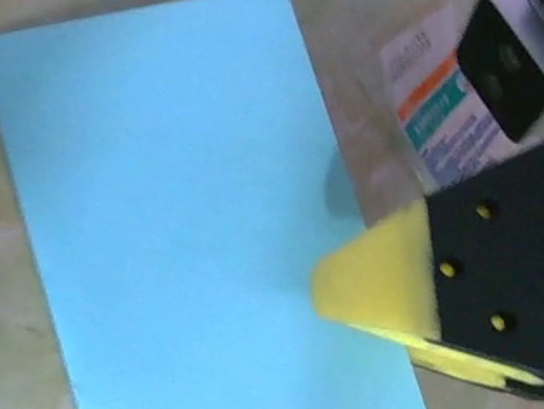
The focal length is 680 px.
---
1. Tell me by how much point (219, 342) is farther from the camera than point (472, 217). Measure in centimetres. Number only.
3.7
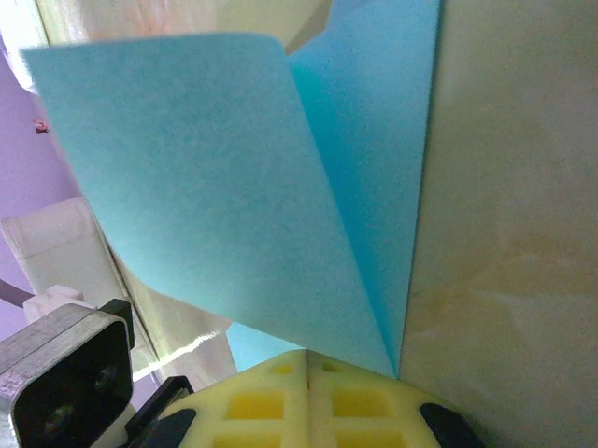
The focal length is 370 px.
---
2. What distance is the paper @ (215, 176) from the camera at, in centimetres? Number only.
6.5
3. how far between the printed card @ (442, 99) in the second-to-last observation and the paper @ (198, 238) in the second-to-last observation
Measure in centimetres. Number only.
18.8
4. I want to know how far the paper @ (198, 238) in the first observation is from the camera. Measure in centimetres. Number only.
20.5
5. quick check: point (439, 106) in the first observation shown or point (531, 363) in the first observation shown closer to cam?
point (531, 363) in the first observation shown
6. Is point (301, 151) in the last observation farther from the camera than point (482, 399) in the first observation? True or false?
false
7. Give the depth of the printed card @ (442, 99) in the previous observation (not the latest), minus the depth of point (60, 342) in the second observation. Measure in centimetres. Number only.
23.4
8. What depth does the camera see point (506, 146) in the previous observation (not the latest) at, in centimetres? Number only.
35.9
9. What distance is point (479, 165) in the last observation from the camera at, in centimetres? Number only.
4.4
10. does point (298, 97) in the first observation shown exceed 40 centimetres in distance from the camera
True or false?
false
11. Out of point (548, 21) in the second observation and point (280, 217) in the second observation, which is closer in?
point (548, 21) in the second observation
